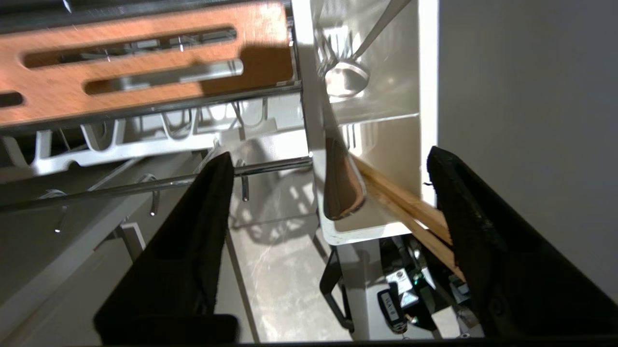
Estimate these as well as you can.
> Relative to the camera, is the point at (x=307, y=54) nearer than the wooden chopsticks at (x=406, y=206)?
yep
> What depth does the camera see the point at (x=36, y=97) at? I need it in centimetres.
19.3 cm
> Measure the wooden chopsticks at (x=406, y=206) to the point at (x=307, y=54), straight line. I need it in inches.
4.4 in
